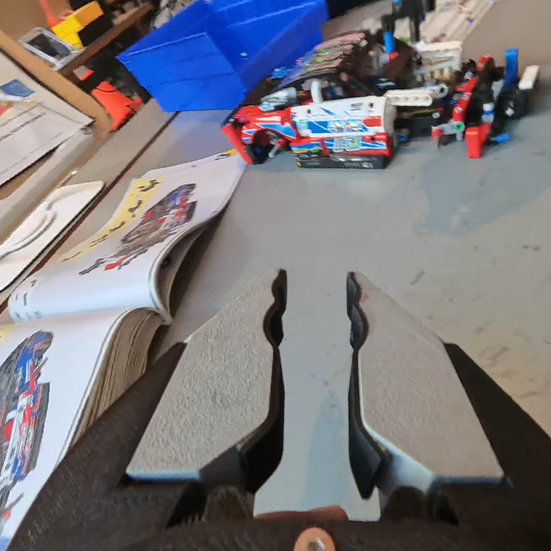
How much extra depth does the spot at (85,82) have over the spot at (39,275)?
189.3 centimetres
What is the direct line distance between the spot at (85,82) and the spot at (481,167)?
257.1 centimetres
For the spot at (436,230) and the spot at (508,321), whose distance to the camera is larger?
the spot at (436,230)
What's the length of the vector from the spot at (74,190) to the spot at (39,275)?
30.1 centimetres
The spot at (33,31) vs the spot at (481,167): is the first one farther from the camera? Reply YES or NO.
YES
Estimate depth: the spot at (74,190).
64.0 centimetres
